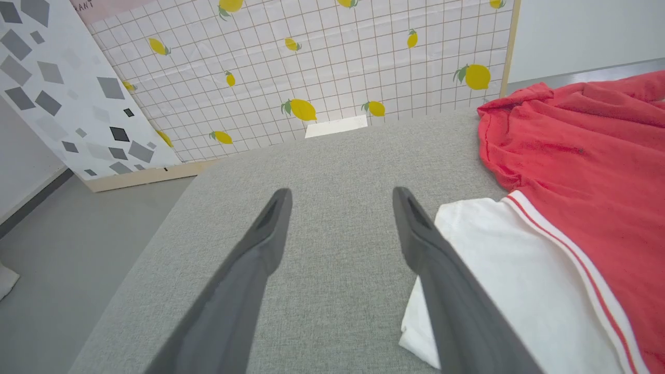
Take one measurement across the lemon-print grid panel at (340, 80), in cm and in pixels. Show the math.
Actual size ≈ 126.8 cm
Edges: (125, 80), (503, 80)
Size in pixels = 503 - 125 = 378 px
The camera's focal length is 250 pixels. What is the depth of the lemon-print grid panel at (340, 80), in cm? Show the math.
Depth = focal length · actual size / size in pixels = 250 · 126.8 / 378 = 83.9 cm
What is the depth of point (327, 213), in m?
0.262
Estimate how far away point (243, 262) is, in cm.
7.1
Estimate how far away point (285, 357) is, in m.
0.173
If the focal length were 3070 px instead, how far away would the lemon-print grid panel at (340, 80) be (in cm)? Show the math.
Depth = focal length · actual size / size in pixels = 3070 · 126.8 / 378 = 1029.8 cm
